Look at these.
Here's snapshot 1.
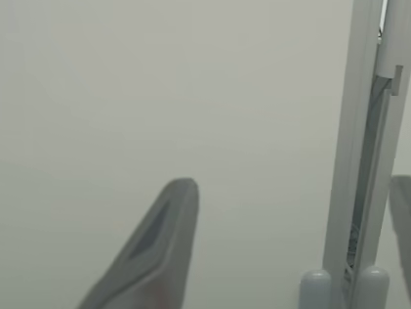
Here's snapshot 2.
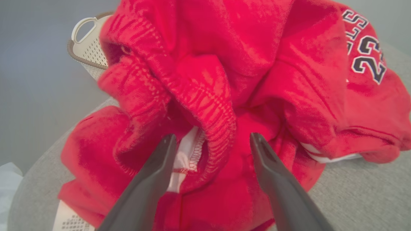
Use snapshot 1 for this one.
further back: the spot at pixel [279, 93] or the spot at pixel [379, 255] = the spot at pixel [379, 255]
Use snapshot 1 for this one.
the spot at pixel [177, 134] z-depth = 0.525m
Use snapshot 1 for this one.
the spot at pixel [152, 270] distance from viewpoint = 0.081m
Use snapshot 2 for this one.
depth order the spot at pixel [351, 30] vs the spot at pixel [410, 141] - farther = the spot at pixel [351, 30]
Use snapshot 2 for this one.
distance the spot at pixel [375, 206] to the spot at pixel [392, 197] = 0.019m
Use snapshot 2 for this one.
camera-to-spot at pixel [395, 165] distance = 0.139m
